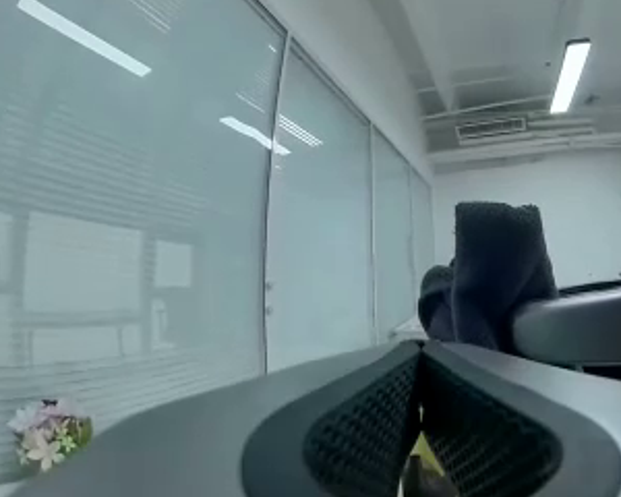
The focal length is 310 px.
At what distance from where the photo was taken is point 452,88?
290.5cm

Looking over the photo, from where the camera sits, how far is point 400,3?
1905mm

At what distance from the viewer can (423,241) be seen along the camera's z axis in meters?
3.08

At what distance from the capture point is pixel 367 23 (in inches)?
80.98

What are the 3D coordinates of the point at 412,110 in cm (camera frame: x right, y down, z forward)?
(102.9, -145.9, 296.6)

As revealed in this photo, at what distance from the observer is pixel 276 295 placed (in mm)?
1306

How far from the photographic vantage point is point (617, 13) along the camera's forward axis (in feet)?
4.03

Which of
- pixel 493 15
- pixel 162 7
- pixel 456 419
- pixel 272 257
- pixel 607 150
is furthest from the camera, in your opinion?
pixel 607 150

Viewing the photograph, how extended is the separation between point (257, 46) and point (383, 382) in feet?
4.72

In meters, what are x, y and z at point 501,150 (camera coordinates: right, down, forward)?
(2.150, -1.099, 2.977)

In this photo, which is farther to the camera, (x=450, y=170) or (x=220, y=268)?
(x=450, y=170)

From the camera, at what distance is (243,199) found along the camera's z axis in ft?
3.87

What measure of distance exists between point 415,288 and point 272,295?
6.056 feet

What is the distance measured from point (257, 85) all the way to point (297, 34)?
0.46 metres

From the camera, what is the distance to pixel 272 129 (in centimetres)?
129.2

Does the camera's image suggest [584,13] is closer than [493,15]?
Yes

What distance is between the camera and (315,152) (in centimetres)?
156.7

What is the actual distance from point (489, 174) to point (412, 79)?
1.49 metres

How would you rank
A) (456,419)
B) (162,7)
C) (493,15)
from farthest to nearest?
1. (493,15)
2. (162,7)
3. (456,419)

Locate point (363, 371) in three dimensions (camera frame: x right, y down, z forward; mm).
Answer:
(14, 36, 89)

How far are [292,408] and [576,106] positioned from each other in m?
4.20

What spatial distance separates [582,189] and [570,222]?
44.6 centimetres
